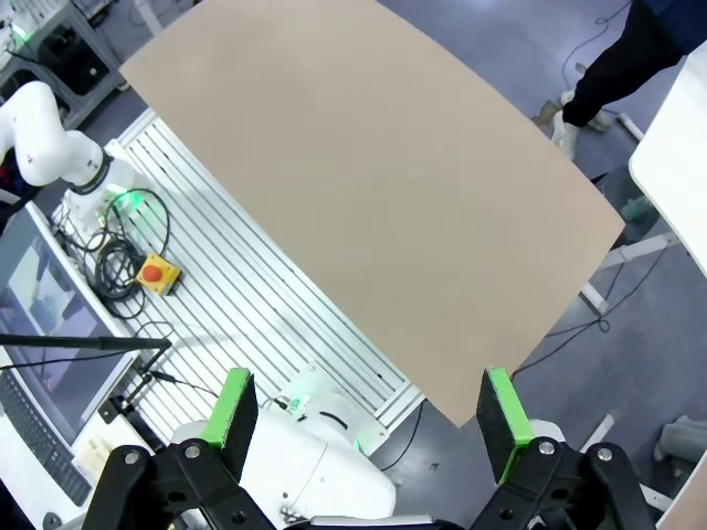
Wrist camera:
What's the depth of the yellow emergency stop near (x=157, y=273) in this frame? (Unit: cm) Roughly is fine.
81 centimetres
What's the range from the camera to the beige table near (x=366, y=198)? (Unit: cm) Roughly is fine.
78 centimetres
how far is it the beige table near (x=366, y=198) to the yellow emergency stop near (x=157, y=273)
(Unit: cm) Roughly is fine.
48 centimetres
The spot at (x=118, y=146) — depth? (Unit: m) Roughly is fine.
0.95 metres
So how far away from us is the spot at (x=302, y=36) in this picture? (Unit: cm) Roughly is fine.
84 centimetres
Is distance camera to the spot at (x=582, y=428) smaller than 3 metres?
yes
